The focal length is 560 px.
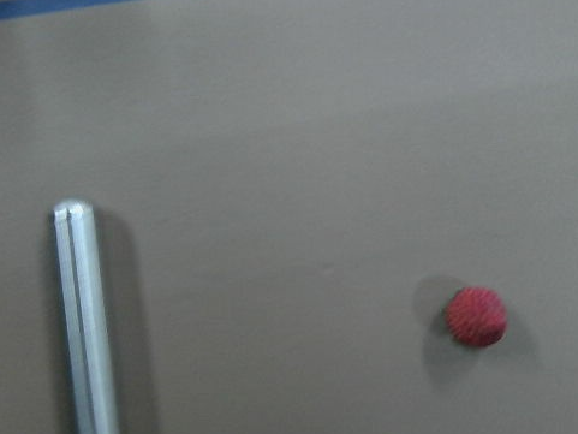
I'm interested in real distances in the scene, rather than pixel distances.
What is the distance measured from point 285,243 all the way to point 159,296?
7.0 cm

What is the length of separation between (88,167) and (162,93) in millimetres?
54

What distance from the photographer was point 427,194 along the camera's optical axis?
29.5cm

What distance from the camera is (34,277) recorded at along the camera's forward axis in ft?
0.956

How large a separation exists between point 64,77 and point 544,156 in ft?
0.841

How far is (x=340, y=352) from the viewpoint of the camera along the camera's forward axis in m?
0.290

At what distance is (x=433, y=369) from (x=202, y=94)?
0.189 metres

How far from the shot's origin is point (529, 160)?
0.297m

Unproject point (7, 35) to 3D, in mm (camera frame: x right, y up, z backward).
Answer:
(-143, 93, -299)

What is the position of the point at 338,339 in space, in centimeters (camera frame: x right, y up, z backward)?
(2.6, -6.5, -29.1)

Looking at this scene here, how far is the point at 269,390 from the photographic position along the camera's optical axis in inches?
11.38

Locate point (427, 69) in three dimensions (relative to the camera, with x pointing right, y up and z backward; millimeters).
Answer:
(74, 79, -299)

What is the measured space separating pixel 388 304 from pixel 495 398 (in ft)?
0.252

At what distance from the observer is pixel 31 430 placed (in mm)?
287

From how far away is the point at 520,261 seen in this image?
29.3 cm

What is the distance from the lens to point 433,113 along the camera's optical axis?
298 millimetres

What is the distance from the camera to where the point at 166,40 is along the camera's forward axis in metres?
0.300

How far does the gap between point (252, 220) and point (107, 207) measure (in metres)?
0.074
